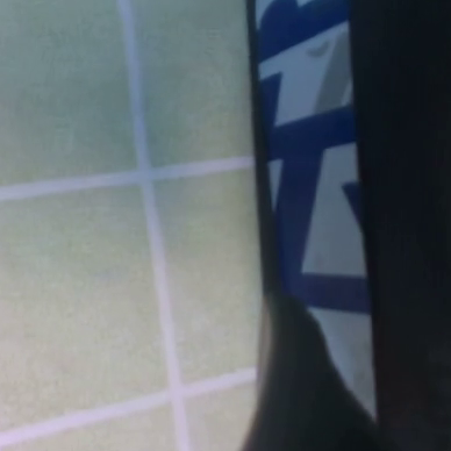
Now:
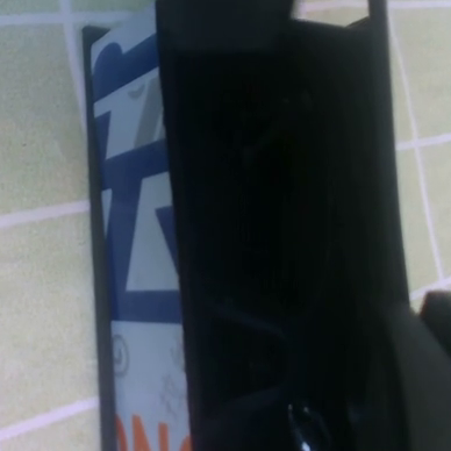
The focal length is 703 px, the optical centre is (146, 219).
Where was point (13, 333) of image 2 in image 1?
[201, 286]
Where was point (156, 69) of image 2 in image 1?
moved
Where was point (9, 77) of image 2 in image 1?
[211, 15]
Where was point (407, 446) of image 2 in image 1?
on the gripper
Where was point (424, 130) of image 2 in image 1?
out of view
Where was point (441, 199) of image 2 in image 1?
out of view
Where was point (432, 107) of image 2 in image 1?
out of view
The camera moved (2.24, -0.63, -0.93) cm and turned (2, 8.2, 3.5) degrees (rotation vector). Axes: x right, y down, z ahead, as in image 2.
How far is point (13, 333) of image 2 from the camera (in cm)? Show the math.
Same point in image 1: (201, 286)
Lens distortion: small
Corrected for the turn = (201, 286) rotated by (-2, -8.2, -3.5) degrees = (105, 310)
Parallax in x = 105 − 13 = 92 px
Pixels from centre = 105 − 146 = -41 px
Depth = (focal length × move right − pixels from centre × move ahead) ÷ parallax = (703 × 2.24 − (-41) × (-0.93)) ÷ 92 = (1574.72 − 38.13) ÷ 92 = 1536.59 ÷ 92 = 16.7 cm
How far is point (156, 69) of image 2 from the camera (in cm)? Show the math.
Same point in image 1: it moved, so can't triangulate
Depth ≈ 15.1 cm
